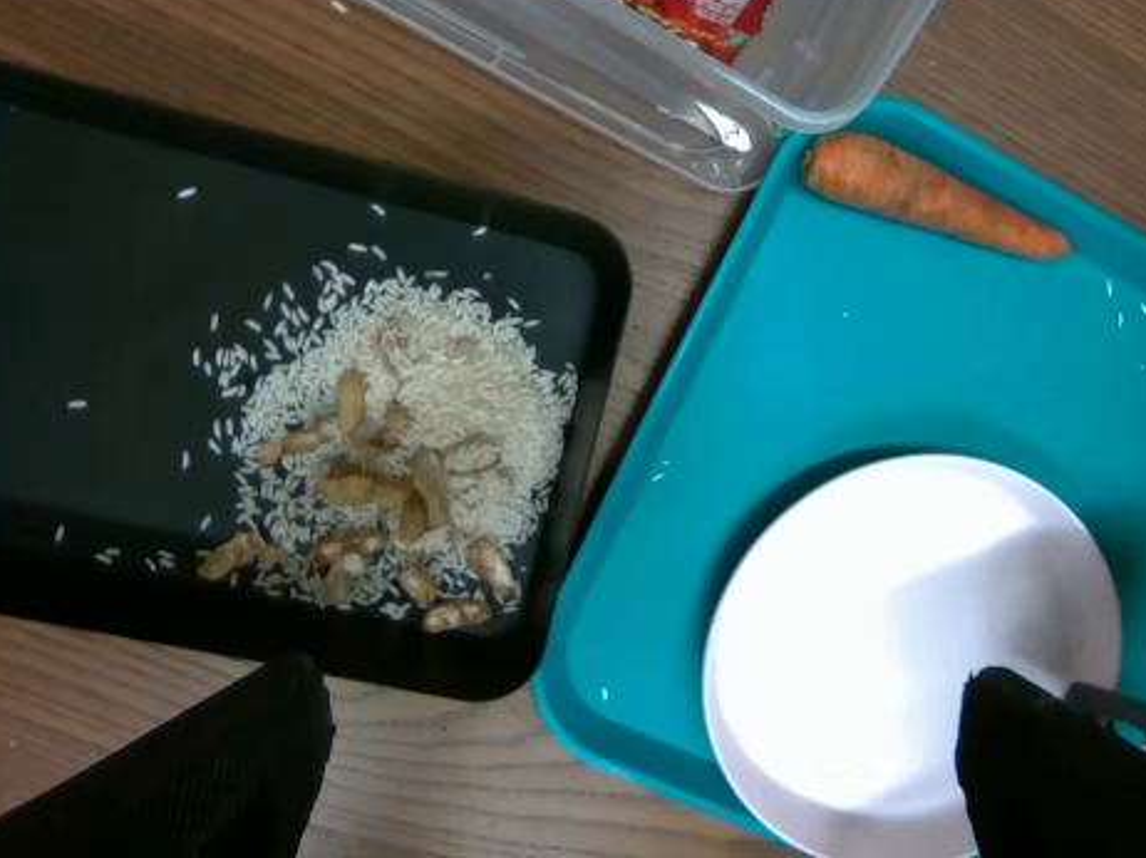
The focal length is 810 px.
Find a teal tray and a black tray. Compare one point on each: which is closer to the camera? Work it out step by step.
Teal tray: pixel (1095, 370), depth ≈ 35.6 cm
Black tray: pixel (58, 162), depth ≈ 30.0 cm
Compare the depths: 30.0 < 35.6
Answer: black tray
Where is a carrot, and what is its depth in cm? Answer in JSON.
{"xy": [869, 174], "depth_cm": 30.7}
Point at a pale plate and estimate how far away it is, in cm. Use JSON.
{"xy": [923, 576], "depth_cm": 34.3}
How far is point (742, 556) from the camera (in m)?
0.347
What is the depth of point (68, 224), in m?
0.303
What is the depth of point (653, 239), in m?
0.331
